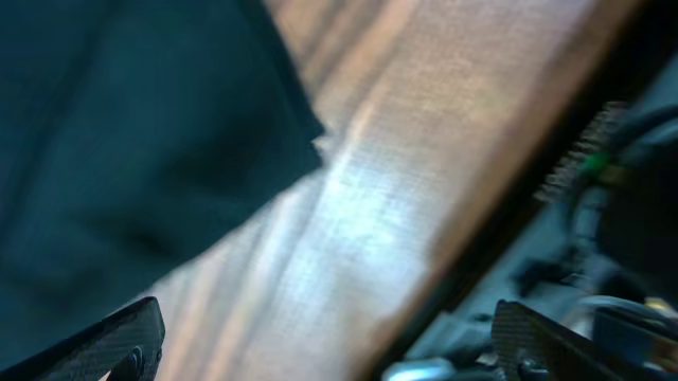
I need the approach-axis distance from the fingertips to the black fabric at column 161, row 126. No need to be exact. about 0.04 meters
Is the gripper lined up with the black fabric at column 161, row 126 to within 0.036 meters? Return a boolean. false
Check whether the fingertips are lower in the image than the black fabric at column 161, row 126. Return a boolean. true
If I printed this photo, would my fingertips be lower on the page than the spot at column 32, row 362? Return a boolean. false
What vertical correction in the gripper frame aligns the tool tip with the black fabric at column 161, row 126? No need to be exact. up by 0.04 meters
